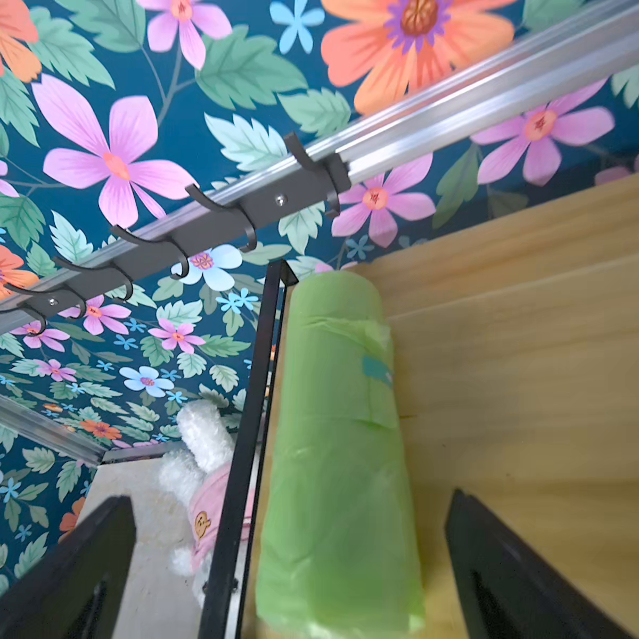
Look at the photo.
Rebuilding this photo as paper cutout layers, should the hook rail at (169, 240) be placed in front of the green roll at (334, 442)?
No.
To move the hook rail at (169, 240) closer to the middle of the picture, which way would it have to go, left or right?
Right.
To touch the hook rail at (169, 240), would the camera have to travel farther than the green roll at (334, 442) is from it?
Yes.
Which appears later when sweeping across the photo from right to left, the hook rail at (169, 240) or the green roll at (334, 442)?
The hook rail.
